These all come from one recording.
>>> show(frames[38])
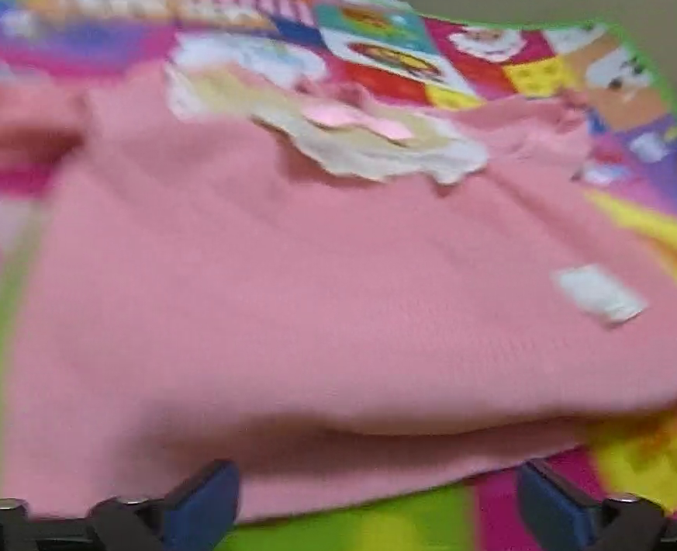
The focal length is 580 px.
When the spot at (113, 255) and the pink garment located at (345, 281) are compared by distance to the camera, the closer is the spot at (113, 255).
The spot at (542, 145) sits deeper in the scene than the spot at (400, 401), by 295mm.
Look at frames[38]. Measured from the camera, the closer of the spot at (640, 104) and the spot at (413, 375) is the spot at (413, 375).
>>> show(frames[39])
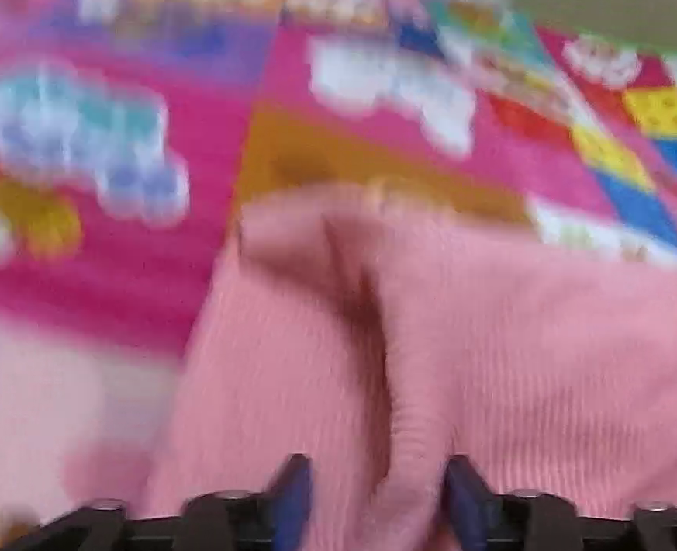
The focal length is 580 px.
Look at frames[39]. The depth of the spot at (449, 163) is 382mm.
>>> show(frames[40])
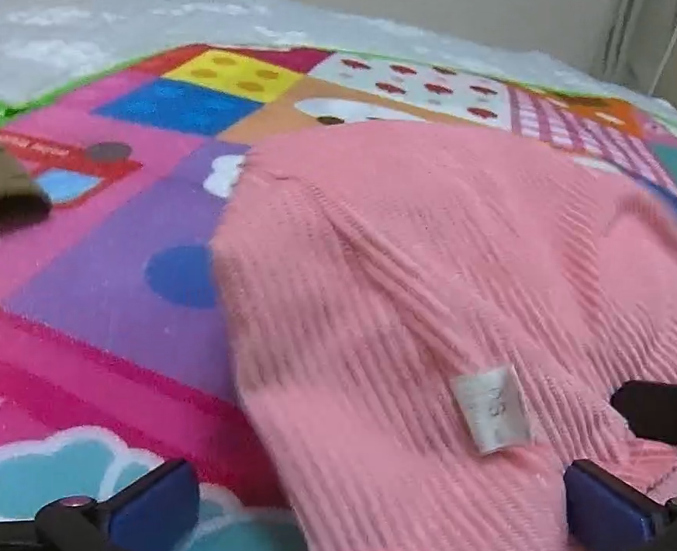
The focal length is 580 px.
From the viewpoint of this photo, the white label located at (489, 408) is 121mm away.
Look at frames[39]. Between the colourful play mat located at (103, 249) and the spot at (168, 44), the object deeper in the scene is the spot at (168, 44).
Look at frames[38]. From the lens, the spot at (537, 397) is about 234mm away.
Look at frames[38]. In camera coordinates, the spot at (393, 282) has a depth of 264mm.
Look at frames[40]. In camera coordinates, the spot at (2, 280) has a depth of 188mm.
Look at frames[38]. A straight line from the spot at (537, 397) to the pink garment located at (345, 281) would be 97mm long.
